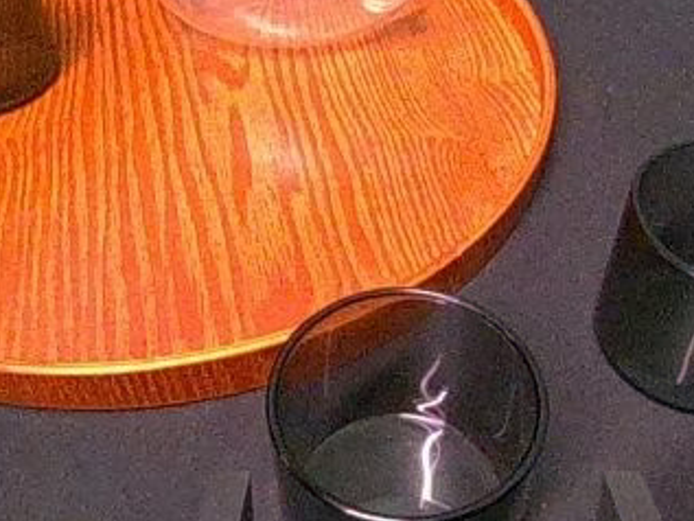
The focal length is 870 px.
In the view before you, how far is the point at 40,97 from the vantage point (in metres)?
0.371

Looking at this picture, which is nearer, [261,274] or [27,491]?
[27,491]

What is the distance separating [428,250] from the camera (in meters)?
0.304

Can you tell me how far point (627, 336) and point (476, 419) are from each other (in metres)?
0.055

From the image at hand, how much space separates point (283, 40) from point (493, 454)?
8.28 inches

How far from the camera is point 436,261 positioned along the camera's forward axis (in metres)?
0.282

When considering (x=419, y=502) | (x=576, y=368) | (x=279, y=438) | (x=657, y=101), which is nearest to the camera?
(x=279, y=438)

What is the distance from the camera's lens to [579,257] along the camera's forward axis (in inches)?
12.02

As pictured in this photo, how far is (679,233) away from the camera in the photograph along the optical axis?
0.288 meters

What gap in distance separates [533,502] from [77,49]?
0.284 meters

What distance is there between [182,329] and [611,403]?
0.138 meters

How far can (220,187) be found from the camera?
1.086ft

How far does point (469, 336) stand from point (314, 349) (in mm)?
41

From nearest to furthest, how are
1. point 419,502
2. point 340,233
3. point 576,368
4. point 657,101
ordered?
point 419,502 < point 576,368 < point 340,233 < point 657,101

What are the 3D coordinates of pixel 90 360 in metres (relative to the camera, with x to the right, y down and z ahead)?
(-0.080, 0.031, 0.277)

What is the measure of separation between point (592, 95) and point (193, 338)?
0.203 meters

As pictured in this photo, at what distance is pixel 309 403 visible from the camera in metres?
0.239

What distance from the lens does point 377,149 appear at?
0.342 metres

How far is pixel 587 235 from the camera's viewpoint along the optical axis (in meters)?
0.312

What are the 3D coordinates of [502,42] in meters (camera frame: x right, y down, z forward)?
(0.071, -0.100, 0.389)

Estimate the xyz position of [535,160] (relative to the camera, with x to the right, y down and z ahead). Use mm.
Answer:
(70, -37, 314)

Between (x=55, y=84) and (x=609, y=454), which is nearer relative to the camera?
(x=609, y=454)
